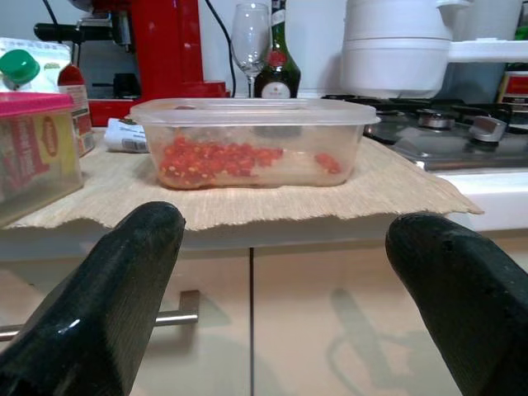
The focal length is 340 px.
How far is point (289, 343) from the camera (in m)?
0.308
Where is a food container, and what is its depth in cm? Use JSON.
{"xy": [206, 142], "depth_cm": 23.9}
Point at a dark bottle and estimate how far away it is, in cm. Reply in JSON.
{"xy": [277, 82], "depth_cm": 65.1}
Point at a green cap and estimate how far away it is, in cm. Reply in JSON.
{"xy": [19, 66], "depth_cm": 29.7}
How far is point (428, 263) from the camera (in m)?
0.082
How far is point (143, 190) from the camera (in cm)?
25.1
